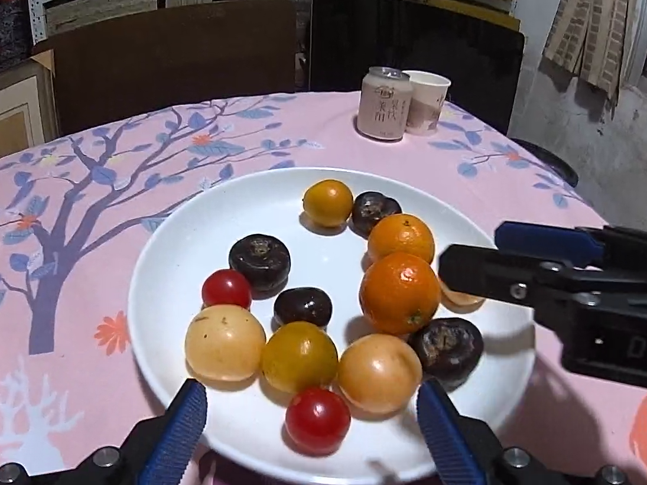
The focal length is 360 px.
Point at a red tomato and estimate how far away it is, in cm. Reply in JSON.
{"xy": [317, 414], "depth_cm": 15.3}
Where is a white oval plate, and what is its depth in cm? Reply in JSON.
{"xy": [386, 452], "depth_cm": 16.6}
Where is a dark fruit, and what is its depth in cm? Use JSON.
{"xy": [262, 257], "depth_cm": 22.9}
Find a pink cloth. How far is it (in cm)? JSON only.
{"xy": [6, 356], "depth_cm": 18.8}
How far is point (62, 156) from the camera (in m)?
0.377
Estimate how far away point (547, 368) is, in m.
0.217
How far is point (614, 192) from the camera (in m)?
1.057
